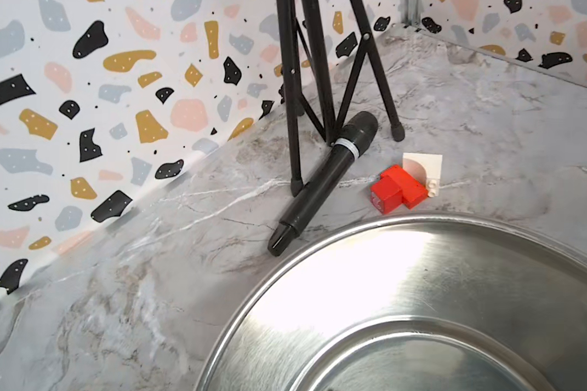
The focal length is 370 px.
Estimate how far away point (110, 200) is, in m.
0.55
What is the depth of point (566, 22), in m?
0.57
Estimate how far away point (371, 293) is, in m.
0.29
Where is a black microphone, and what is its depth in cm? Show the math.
Pixel: (360, 129)
Edges: (274, 255), (371, 113)
Apparent size = √((371 − 274)² + (255 − 113)²) = 172 px
True size ≈ 22.8 cm
Distance from the camera = focal length × true size / apparent size = 370 × 22.8 / 172 = 49.0 cm
